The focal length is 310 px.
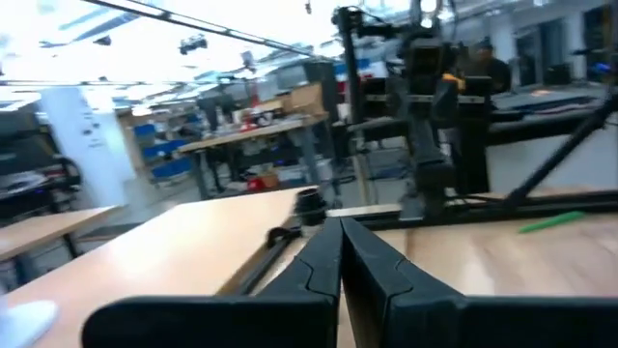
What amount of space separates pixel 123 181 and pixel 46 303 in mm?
5093

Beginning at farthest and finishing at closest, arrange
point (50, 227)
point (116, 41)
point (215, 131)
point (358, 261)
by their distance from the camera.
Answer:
point (116, 41) > point (215, 131) > point (50, 227) > point (358, 261)

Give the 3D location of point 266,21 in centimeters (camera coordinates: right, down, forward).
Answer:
(-68.3, -236.3, 474.7)

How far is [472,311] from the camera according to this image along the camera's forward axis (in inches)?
1.38

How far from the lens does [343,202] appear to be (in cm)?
327.2

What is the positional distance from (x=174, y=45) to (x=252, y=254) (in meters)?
5.320

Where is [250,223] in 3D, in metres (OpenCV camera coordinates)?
(-0.196, 0.150, 1.002)

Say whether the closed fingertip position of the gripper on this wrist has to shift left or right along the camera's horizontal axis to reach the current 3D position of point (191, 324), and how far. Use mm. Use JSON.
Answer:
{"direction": "left", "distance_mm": 23}

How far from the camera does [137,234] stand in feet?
3.836

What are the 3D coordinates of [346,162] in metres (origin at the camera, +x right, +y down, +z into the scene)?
(0.497, -0.201, 4.533)

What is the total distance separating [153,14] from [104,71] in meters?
2.500

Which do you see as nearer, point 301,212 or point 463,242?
point 301,212

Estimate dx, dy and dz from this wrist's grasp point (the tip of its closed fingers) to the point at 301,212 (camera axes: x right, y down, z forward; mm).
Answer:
(-23, 25, 280)

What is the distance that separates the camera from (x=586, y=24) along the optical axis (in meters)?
4.126

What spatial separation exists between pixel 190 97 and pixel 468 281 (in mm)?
5831

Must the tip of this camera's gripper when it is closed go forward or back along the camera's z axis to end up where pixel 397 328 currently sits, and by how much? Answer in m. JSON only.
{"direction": "back", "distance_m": 0.054}

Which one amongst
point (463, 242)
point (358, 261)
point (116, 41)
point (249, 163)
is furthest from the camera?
point (116, 41)

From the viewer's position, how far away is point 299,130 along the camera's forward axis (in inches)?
99.06

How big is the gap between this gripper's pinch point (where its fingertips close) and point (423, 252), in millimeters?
556

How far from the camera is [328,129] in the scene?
294.6 cm

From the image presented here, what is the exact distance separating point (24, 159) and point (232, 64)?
356.7 centimetres

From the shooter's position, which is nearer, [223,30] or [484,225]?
[484,225]

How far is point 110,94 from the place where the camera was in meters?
5.083

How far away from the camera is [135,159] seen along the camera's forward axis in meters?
5.484

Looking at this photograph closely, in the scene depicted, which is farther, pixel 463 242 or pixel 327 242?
pixel 463 242

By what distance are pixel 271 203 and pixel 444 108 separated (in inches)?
32.06

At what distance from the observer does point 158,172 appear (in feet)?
18.773
